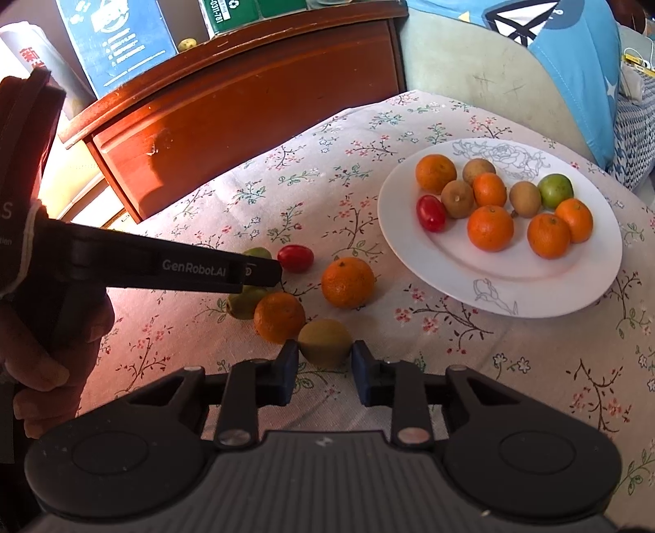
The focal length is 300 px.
estimated depth of the point at (x=474, y=314) = 17cm
estimated depth of the point at (x=513, y=308) = 15cm
estimated depth of the point at (x=112, y=276) = 9cm
estimated depth of the point at (x=382, y=379) = 9cm
estimated depth of the point at (x=314, y=233) = 25cm
estimated depth of the point at (x=104, y=89) = 29cm
dist the point at (x=112, y=276) to the point at (x=401, y=143) = 31cm
sensor-to-point at (x=401, y=143) distance = 31cm
